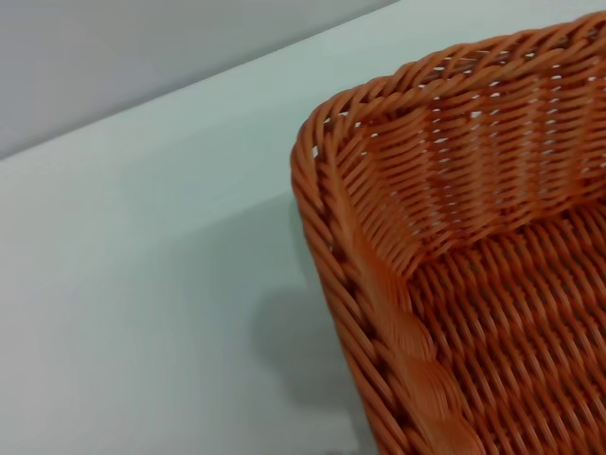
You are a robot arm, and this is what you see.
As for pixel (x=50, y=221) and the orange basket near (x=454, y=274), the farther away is pixel (x=50, y=221).
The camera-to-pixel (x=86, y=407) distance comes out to 0.275 metres.
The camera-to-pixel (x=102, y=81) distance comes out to 0.349 metres.
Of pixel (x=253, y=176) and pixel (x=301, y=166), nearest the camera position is pixel (x=301, y=166).
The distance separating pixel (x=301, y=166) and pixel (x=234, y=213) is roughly 0.122 metres.
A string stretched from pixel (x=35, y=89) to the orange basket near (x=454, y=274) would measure 0.255 metres.
